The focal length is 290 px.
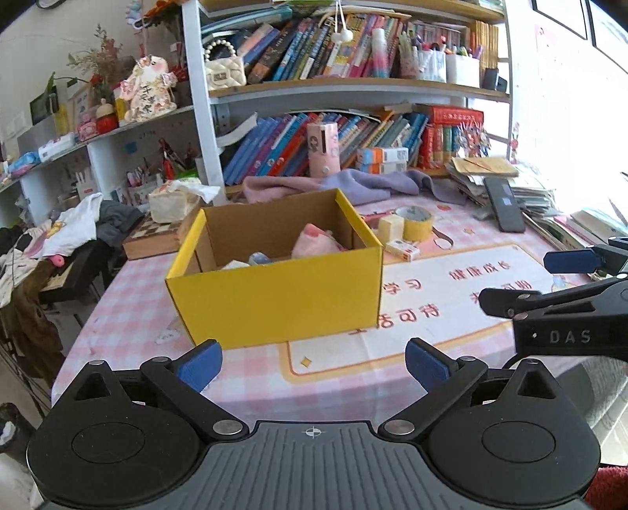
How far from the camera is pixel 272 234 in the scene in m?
0.511

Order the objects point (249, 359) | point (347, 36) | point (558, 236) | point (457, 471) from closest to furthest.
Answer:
point (457, 471)
point (249, 359)
point (558, 236)
point (347, 36)

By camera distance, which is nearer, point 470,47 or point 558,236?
point 558,236

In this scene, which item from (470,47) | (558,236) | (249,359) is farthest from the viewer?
(470,47)

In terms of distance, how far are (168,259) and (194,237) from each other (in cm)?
22.5

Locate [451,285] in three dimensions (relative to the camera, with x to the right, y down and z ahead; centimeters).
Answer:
(21.9, 2.2, 43.5)

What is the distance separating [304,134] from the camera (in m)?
0.779

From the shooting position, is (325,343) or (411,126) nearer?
(325,343)

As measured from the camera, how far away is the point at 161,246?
0.585m

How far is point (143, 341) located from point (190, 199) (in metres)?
0.355

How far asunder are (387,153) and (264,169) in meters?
0.365

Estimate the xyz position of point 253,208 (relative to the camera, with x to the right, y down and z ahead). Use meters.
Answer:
(-0.104, -0.107, 0.482)

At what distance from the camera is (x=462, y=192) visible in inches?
30.37

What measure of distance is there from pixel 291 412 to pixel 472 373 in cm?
27.4

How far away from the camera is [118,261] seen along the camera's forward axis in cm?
73.7

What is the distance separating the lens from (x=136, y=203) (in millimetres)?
859

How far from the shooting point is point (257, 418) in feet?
1.004

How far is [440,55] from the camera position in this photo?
1.964 ft

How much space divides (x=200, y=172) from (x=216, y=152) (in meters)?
0.113

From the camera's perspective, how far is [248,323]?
1.109 feet

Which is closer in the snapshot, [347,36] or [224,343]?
[224,343]

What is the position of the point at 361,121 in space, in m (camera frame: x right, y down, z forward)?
(0.138, -0.445, 0.783)

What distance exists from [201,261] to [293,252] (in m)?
0.141
